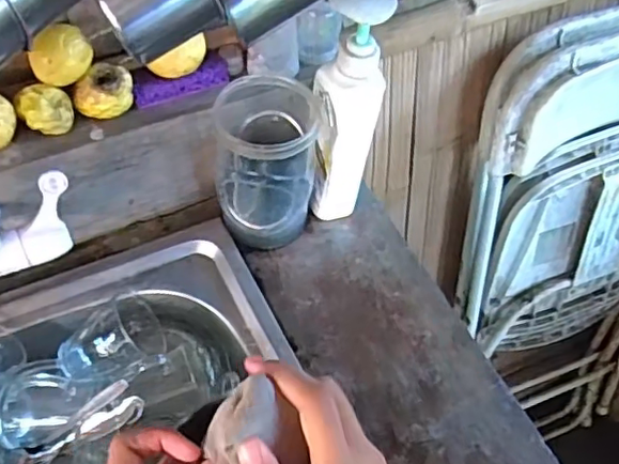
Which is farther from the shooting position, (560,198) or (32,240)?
(560,198)

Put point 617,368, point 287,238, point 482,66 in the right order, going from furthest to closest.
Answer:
1. point 617,368
2. point 482,66
3. point 287,238

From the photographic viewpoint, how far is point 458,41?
2.705ft

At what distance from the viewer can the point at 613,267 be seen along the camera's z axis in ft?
3.53

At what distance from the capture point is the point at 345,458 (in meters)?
0.30

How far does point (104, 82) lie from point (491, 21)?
0.48 m

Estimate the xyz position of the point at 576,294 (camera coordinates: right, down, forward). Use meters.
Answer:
(0.444, 0.108, 1.074)

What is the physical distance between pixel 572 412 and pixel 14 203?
4.410ft

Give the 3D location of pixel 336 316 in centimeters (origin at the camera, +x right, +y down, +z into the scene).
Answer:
(2.6, 8.7, 62.8)

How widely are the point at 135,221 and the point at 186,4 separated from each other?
36.3 cm

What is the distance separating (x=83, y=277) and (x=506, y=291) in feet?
2.22

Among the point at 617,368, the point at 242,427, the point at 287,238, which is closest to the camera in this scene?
the point at 242,427

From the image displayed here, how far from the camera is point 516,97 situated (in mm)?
809

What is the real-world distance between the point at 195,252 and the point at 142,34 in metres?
0.31

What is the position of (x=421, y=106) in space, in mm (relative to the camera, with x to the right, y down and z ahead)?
(145, -160, 854)

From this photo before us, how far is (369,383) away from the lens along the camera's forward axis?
1.914 feet

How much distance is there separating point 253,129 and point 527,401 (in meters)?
1.11

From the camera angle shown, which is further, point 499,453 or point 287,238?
point 287,238

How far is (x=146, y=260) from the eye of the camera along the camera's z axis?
0.64 m

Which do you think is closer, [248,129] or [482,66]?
[248,129]

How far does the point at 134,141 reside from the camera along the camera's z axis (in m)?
0.61

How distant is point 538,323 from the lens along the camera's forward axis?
3.610ft

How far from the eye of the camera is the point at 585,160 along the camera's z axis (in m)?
0.95
